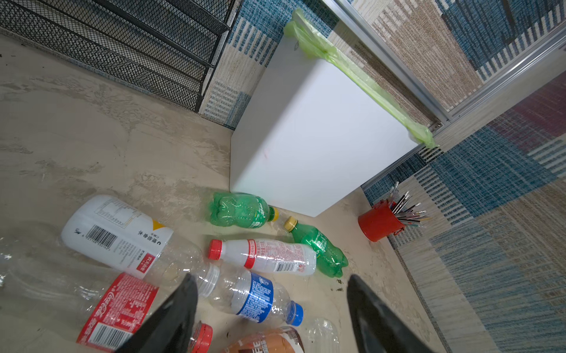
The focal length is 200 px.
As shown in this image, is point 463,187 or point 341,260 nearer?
point 341,260

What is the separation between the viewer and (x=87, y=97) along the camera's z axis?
0.39 metres

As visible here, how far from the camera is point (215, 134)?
0.54 m

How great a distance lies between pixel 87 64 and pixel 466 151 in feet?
3.56

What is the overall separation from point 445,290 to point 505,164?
0.39 metres

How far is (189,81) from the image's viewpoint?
467 millimetres

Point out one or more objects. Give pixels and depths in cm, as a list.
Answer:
- blue label [251,298]: 27.9 cm

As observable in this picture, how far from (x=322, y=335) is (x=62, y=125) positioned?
563 mm

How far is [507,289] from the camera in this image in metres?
0.52

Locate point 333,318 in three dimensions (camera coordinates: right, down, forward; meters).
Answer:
(0.126, 0.283, 0.404)

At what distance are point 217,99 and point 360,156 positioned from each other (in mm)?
398

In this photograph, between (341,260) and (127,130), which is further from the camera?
(341,260)

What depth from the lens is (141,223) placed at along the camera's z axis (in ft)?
0.81

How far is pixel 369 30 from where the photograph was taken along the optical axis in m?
0.46

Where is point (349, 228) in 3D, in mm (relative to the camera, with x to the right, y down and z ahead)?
(249, 174, 635)

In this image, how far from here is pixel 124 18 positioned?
0.39m

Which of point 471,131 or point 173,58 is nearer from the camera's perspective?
point 173,58

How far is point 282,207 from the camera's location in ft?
1.63
